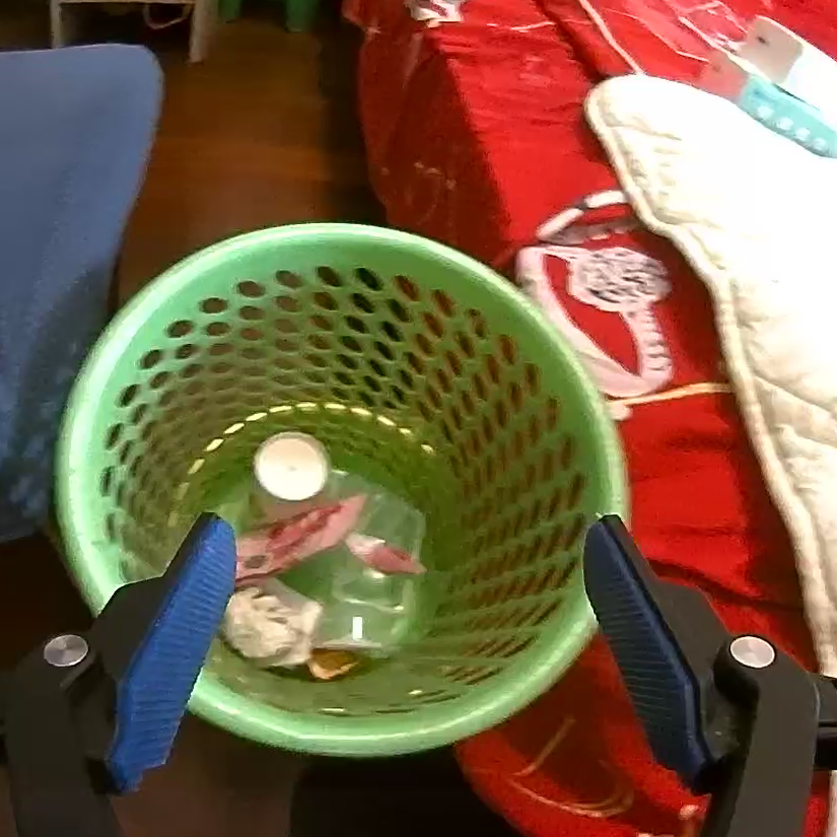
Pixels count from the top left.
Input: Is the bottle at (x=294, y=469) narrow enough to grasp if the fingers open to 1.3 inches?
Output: no
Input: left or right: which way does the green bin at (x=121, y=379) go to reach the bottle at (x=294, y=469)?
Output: right
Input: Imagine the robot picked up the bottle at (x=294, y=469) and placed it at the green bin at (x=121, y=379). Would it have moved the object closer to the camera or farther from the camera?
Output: closer
